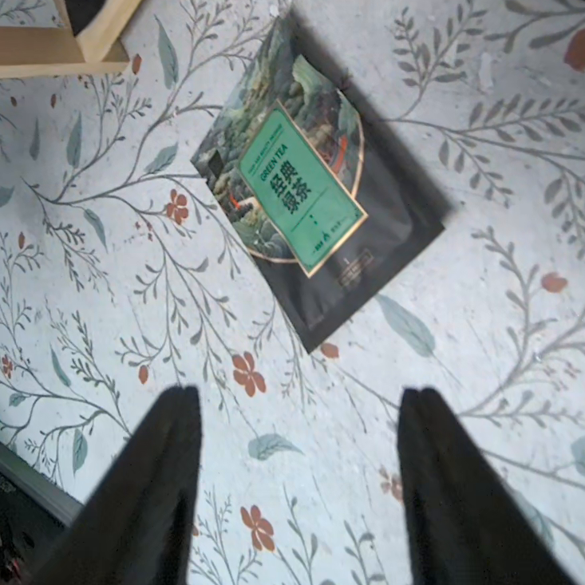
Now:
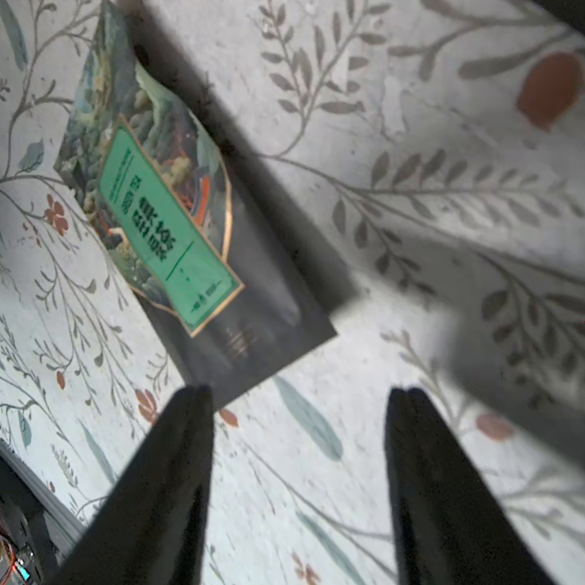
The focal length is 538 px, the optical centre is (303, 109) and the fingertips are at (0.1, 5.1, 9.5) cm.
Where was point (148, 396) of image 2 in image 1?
[247, 357]
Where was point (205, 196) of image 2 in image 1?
[342, 150]
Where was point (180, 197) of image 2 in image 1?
[321, 154]
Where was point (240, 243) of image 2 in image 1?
[365, 183]
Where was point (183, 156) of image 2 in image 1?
[327, 124]
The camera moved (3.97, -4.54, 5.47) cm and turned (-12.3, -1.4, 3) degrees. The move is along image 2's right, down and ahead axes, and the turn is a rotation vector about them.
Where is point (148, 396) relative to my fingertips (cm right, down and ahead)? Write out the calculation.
In image 1: (247, 357)
Lens distortion: small
Without the rotation = (247, 357) rotated by (12.3, 1.4, -3) degrees = (273, 229)
Disparity in y = 229 - 396 = -167 px
Pixels from centre = 229 - 109 = 120 px
Depth = (focal length × move down - pixels from centre × move ahead) / disparity = (538 × (-4.54) - 120 × 5.47) / (-167) = (-2442.52 - 656.4) / (-167) = -3098.92 / (-167) = 18.6 cm
Right of the camera ≈ -5.4 cm
Down from the camera ≈ 9.3 cm
From the fingertips = (right, down, depth) - fingertips = (-5.4, 9.3, 18.6) - (0.1, 5.1, 9.5) = (-5.5, 4.2, 9.1) cm
Would the fingertips close on that exact spot? no
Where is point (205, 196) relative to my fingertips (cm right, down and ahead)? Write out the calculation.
In image 1: (342, 150)
Lens distortion: small
Without the rotation = (342, 150) rotated by (12.3, 1.4, -3) degrees = (355, 31)
Disparity in y = 31 - 196 = -165 px
Pixels from centre = 31 - 109 = -78 px
Depth = (focal length × move down - pixels from centre × move ahead) / disparity = (538 × (-4.54) - (-78) × 5.47) / (-165) = (-2442.52 - (-426.66)) / (-165) = -2015.86 / (-165) = 12.2 cm
Right of the camera ≈ -2.2 cm
Down from the camera ≈ 1.8 cm
From the fingertips = (right, down, depth) - fingertips = (-2.2, 1.8, 12.2) - (0.1, 5.1, 9.5) = (-2.3, -3.3, 2.7) cm
Would the fingertips close on that exact spot? no
